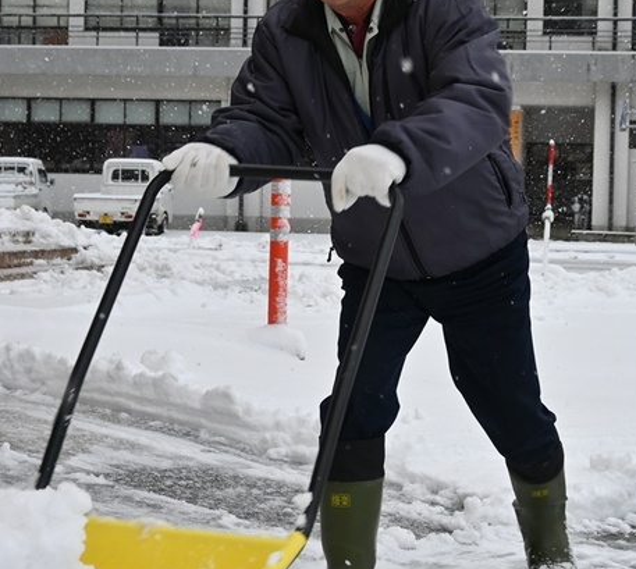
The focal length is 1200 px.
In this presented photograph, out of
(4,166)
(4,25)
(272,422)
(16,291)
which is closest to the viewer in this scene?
(272,422)

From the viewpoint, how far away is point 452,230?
297 cm

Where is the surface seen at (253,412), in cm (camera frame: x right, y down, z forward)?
(-28, 56, 532)

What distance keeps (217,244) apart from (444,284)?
17530mm

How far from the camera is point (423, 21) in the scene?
9.27 feet

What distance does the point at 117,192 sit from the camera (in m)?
24.9

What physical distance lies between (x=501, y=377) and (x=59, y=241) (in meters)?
10.9

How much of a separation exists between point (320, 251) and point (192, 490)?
15440mm

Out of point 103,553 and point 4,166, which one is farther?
point 4,166

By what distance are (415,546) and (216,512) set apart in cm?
71

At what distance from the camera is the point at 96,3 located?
31.4 metres

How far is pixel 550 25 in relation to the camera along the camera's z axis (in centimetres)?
2963

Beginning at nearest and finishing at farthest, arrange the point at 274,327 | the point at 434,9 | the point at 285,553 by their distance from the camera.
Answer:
1. the point at 285,553
2. the point at 434,9
3. the point at 274,327

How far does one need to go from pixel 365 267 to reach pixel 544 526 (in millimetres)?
875

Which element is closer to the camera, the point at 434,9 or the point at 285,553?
the point at 285,553

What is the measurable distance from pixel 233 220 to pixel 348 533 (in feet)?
88.8

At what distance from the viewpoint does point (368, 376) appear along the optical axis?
3.09m

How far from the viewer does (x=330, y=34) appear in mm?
2926

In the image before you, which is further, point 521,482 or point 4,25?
point 4,25

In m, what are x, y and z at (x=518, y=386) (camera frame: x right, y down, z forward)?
(0.53, 0.27, 3.16)

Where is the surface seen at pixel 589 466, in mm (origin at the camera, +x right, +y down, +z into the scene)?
(1031, 692, 4572)

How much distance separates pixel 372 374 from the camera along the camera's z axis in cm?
310

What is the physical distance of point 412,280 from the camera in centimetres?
310
